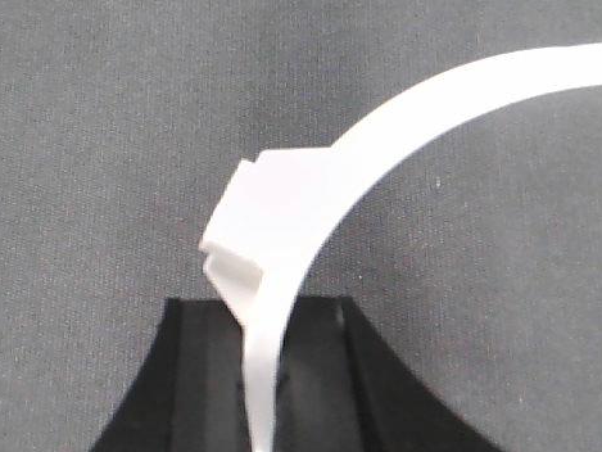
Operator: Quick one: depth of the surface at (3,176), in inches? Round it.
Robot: 12
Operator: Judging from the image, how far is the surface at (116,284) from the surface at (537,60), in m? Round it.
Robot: 0.22
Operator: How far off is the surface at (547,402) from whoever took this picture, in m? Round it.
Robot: 0.28
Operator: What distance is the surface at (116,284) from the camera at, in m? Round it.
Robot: 0.29
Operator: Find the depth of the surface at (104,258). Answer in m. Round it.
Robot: 0.29
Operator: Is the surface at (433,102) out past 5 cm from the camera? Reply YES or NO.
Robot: YES
